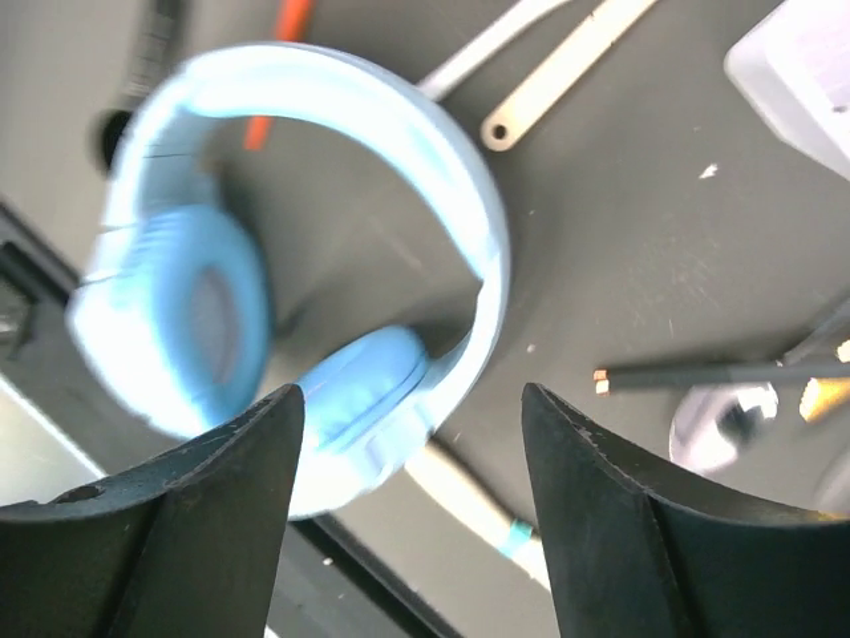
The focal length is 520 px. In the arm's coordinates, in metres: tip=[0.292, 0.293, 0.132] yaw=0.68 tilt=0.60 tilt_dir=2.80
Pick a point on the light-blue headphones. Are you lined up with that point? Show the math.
Light-blue headphones: at (169, 313)
Where the gripper would land if it went straight down: (470, 316)
Error right in the picture: about -0.127 m
Error up in the picture: about -0.006 m
Picture right, in the arm's axes = (cos(yaw), sin(yaw)) = (cos(0.68), sin(0.68)) = (0.778, 0.629)
Picture up, in the arm's axes = (-sin(yaw), cos(yaw)) = (-0.629, 0.778)
Move = error right * picture right + error up * picture up = -0.127 * (0.778, 0.629) + (-0.006) * (-0.629, 0.778) = (-0.095, -0.085) m
New position = tip + move = (0.292, 0.293) + (-0.095, -0.085) = (0.197, 0.208) m
Distance to move = sqrt((-0.095)^2 + (-0.085)^2) = 0.127 m
Lined up (within 0.02 m)? 0.127 >= 0.02, so no
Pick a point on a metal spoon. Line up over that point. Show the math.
Metal spoon: at (719, 419)
Where the gripper would land if it went straight down: (470, 316)
Error right in the picture: about 0.105 m
Error up in the picture: about -0.046 m
Picture right, in the arm's axes = (cos(yaw), sin(yaw)) = (cos(0.68), sin(0.68)) = (0.778, 0.629)
Picture up, in the arm's axes = (-sin(yaw), cos(yaw)) = (-0.629, 0.778)
Move = error right * picture right + error up * picture up = 0.105 * (0.778, 0.629) + (-0.046) * (-0.629, 0.778) = (0.111, 0.030) m
New position = tip + move = (0.292, 0.293) + (0.111, 0.030) = (0.403, 0.323) m
Distance to move = sqrt(0.111^2 + 0.030^2) = 0.115 m
Lined up to begin with (within 0.02 m)? 0.115 >= 0.02, so no
